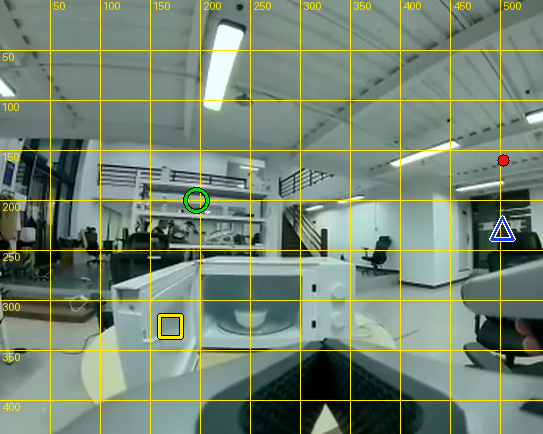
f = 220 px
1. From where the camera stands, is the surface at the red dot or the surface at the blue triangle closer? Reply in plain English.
The surface at the red dot sits closer.
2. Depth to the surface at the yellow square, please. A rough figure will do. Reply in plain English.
About 0.4 m from the camera.
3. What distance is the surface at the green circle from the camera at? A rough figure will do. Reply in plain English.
I'd say 3.5 m.
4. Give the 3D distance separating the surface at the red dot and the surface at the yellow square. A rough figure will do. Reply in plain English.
They're about 6.1 m apart.
